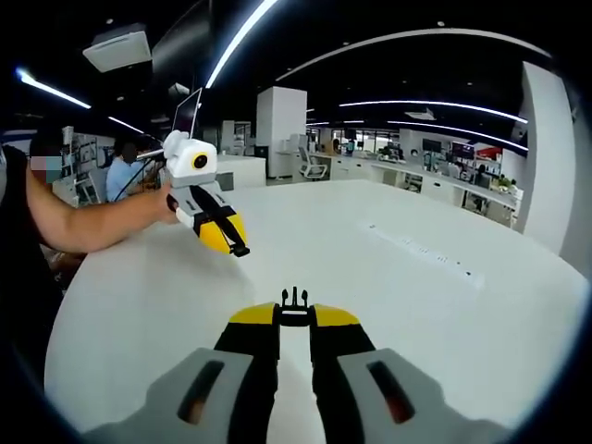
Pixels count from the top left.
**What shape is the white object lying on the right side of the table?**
It is a long, thin strip.

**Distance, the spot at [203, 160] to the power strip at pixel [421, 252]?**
391 millimeters

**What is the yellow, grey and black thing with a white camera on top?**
It is a hand-held gripper.

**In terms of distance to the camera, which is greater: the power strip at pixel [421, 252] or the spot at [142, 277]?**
the power strip at pixel [421, 252]

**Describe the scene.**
A wide-angle view shows a large white table in an open office with strip lights on a dark ceiling. A person on the left holds a gripper over the table, and another gripper's jaws reach in from the bottom. Desks, chairs and office clutter fill the background.

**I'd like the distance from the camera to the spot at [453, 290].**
192 millimeters

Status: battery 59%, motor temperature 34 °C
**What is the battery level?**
59%

